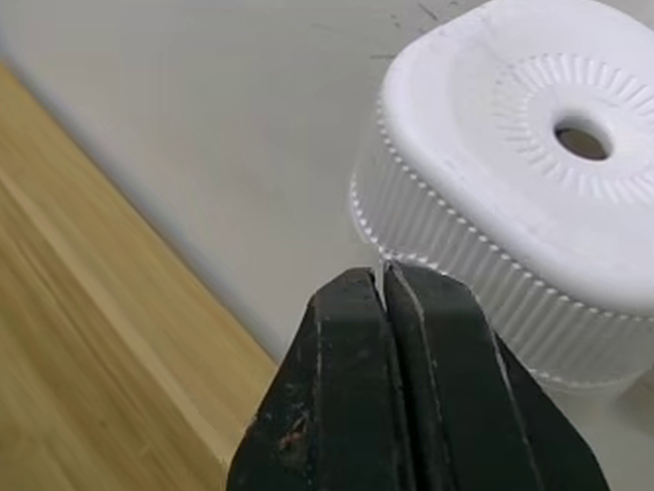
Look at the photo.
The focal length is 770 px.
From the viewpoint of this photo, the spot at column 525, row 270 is 9.4 cm away.
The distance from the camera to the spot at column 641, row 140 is 11.0 cm.
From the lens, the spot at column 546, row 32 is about 12.0 cm away.
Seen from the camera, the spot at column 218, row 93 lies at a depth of 33.4 cm.
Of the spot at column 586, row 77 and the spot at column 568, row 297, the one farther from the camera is the spot at column 586, row 77.
